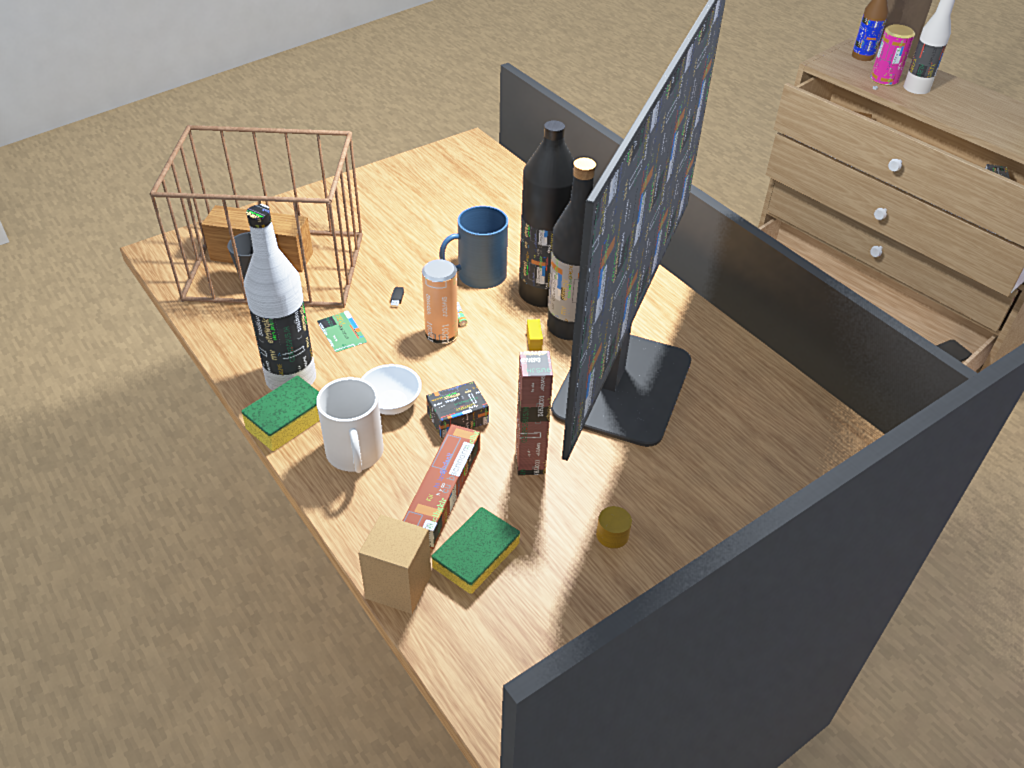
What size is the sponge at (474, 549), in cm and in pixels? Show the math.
True size ≈ 10.5 cm
Endpoints: (448, 578), (503, 520)
Size in pixels = √((503 − 448)² + (578 − 520)²) = 80 px
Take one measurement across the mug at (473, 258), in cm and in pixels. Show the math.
True size ≈ 13.4 cm
Endpoints: (473, 207), (473, 287)
Size in pixels = 287 − 207 = 80 px
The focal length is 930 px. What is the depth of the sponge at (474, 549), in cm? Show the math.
Distance from the camera = focal length × true size ÷ size in pixels = 930 × 10.5 ÷ 80 = 122.1 cm
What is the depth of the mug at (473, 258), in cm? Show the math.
Distance from the camera = focal length × true size ÷ size in pixels = 930 × 13.4 ÷ 80 = 155.8 cm
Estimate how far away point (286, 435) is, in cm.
131.6
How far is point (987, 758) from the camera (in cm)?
176.6
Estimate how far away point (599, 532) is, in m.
1.207
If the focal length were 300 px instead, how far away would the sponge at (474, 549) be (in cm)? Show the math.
Distance from the camera = focal length × true size ÷ size in pixels = 300 × 10.5 ÷ 80 = 39.4 cm
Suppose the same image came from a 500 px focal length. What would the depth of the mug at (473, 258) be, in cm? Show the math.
Distance from the camera = focal length × true size ÷ size in pixels = 500 × 13.4 ÷ 80 = 83.8 cm
